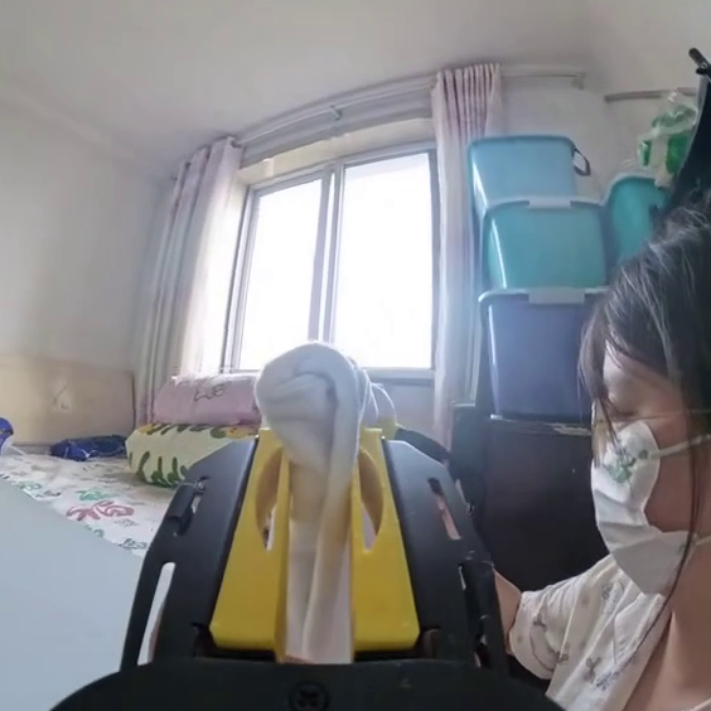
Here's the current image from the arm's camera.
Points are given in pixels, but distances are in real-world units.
measured distance pixel <69, 564> to pixel <353, 182>: 2.81 m.
pixel <136, 375> observed depth: 2.72 m.
depth reading for pixel <102, 212>: 2.49 m.
sensor-to-pixel <434, 139> distance: 2.36 m.
pixel <281, 187> observed depth: 2.90 m.
pixel <353, 182> distance to camera: 2.61 m.
more distant of pixel <69, 564> / pixel <550, 280>: Pixel <550, 280>.
